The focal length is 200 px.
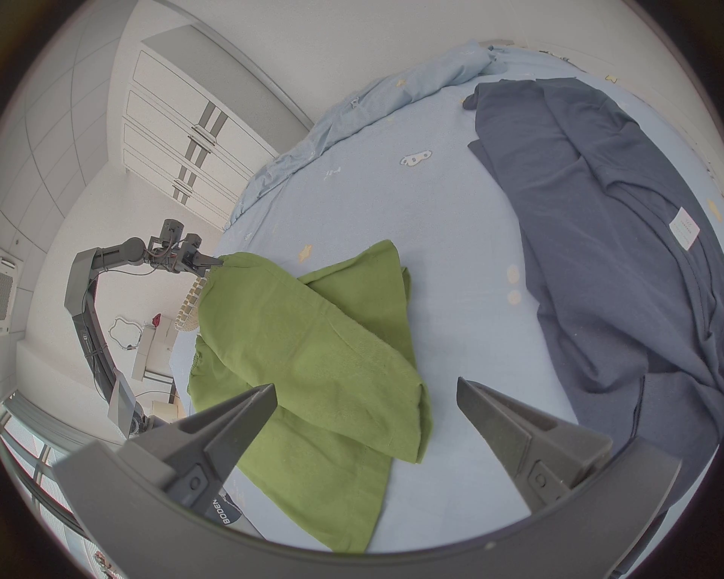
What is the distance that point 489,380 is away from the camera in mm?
108

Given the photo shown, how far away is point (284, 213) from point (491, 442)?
564 mm

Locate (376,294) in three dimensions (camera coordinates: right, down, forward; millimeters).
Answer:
(14, 4, 168)

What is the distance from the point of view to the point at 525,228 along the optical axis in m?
0.122

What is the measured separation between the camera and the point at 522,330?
10.8 cm

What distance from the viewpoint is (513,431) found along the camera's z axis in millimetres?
46

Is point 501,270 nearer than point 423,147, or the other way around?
point 501,270

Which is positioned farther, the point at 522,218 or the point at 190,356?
the point at 190,356

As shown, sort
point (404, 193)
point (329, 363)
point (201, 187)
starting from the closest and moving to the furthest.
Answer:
1. point (329, 363)
2. point (404, 193)
3. point (201, 187)

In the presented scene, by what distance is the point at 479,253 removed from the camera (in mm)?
149

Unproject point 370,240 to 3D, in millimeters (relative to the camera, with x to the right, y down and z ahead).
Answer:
(12, -61, 235)

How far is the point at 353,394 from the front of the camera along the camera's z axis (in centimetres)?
13.3

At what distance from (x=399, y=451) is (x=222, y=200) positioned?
230.0 cm

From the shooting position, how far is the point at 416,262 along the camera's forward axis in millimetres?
182

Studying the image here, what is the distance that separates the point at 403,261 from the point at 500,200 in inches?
4.59

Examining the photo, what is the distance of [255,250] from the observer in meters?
0.489

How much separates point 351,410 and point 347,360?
1.47 inches

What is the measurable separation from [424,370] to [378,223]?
18.0 centimetres

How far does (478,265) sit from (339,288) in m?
0.129

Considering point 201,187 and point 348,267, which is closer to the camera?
point 348,267

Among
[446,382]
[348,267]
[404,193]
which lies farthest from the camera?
[404,193]

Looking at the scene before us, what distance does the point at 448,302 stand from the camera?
5.81 inches

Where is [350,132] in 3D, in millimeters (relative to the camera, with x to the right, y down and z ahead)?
(-32, -486, 501)
